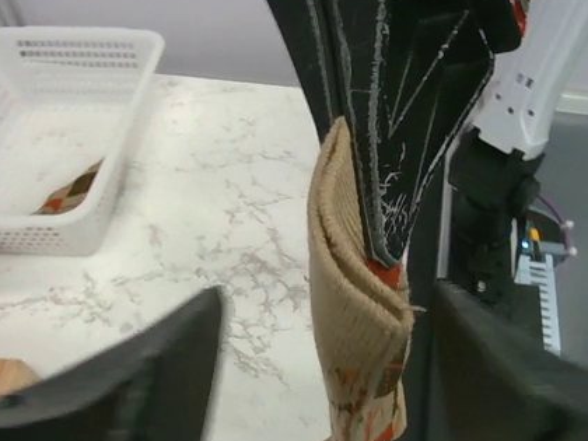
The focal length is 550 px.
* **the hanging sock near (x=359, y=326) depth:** 120 mm.
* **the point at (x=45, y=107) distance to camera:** 827 mm.
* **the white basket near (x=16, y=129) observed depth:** 796 mm.
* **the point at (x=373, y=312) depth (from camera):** 117 mm.
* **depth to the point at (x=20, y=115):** 816 mm.
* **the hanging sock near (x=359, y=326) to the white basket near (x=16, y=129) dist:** 802 mm.
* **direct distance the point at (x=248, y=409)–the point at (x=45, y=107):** 563 mm.
